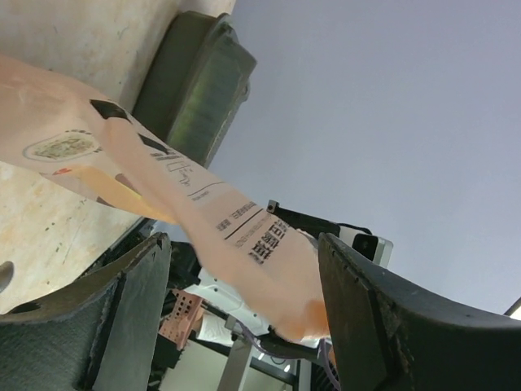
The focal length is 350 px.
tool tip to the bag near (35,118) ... 13.9 centimetres
